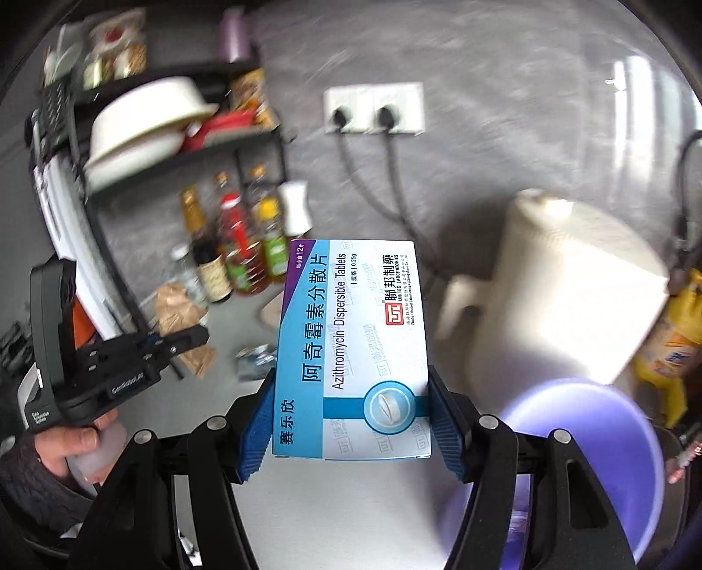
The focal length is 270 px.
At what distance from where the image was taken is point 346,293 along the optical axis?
4.56 inches

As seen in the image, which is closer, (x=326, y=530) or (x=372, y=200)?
(x=326, y=530)

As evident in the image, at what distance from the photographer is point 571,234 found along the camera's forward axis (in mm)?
167

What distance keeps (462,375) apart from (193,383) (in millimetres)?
423

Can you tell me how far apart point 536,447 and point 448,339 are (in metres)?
0.38

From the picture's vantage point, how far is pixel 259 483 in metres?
0.25

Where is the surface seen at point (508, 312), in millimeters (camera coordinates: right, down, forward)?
(157, 13, 236)

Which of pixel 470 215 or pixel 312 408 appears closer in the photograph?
pixel 312 408

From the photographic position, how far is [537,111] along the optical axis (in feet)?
0.79

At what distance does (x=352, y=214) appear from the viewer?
0.52 metres

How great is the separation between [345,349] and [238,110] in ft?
1.93

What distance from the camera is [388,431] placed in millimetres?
94

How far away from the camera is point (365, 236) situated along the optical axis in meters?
0.54

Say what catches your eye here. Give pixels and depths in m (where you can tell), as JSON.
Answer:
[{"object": "black rack", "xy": [191, 156], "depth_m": 0.318}, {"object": "bag", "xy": [180, 311], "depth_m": 0.181}, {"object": "bucket", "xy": [606, 443]}]

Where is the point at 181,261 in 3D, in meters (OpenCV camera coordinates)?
(-0.362, -0.081, 0.489)

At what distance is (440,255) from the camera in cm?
47.4

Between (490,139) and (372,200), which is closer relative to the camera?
(490,139)

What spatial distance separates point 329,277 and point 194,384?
38.3 centimetres
